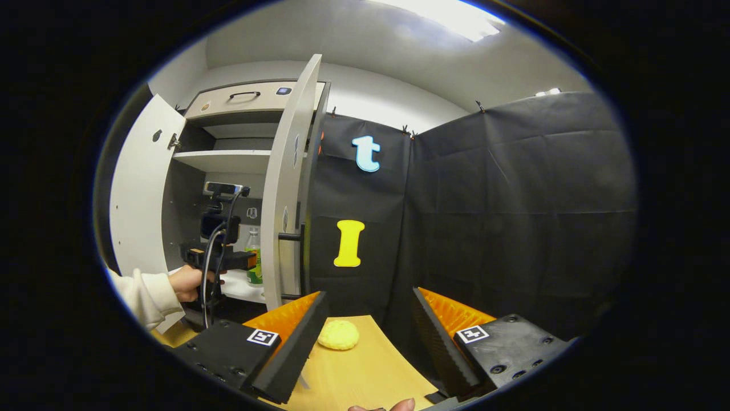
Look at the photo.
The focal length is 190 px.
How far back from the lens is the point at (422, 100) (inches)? approx. 60.9 in
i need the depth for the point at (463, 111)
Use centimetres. approx. 180.5 cm
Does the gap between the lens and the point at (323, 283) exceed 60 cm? yes
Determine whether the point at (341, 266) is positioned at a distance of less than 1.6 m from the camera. yes
